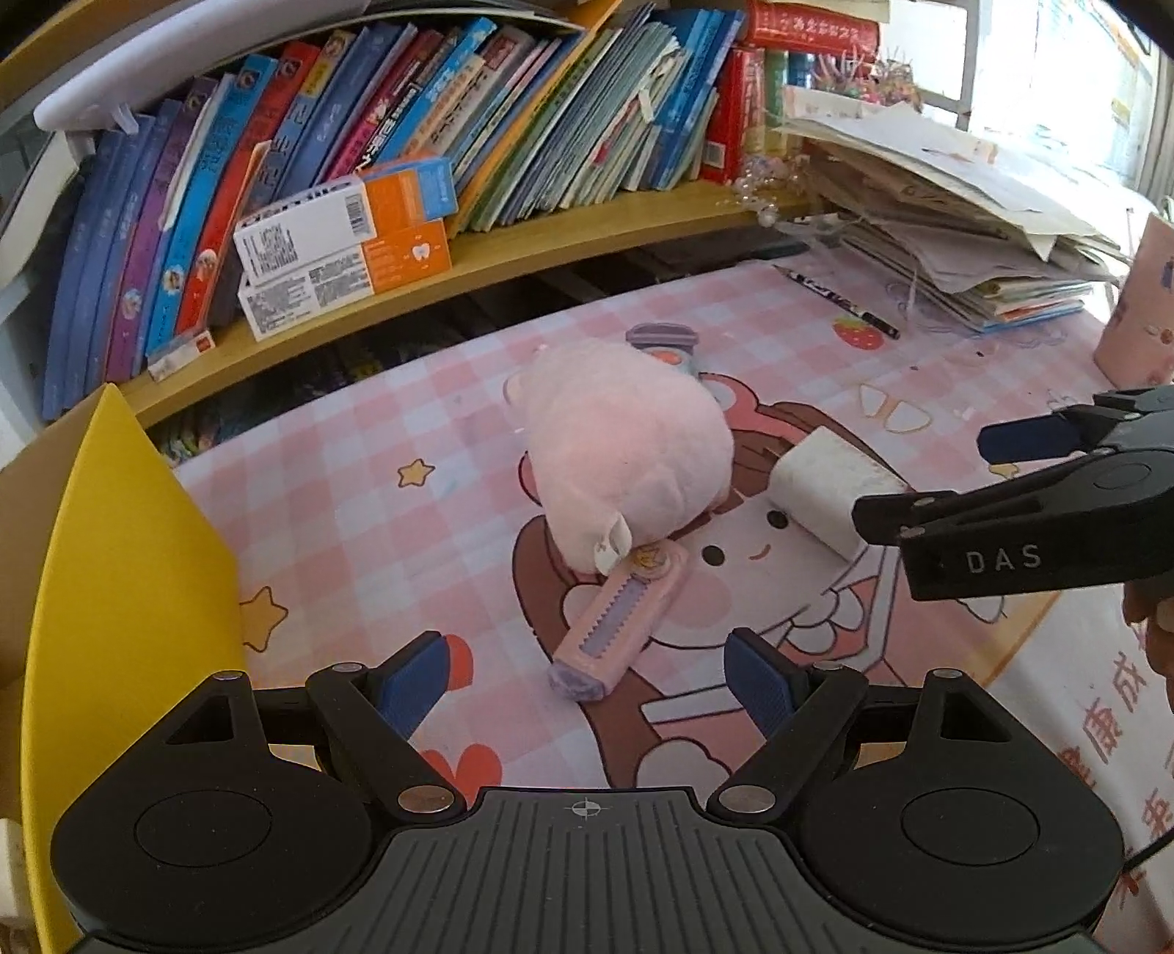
<question>how far is it the mat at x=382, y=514 to the plush at x=624, y=478</question>
<answer>134 mm</answer>
<question>In the real world, how wide is the plush?</question>
<answer>74 mm</answer>
<question>How far back from the lens is the mat?</question>
<answer>254 mm</answer>
<question>What does the cutter measure across?</question>
<answer>25 mm</answer>
<question>What depth would a depth sensor at the camera report for the plush?</question>
<answer>181 mm</answer>
<question>How far back from the lens is the cutter?</question>
<answer>192 mm</answer>
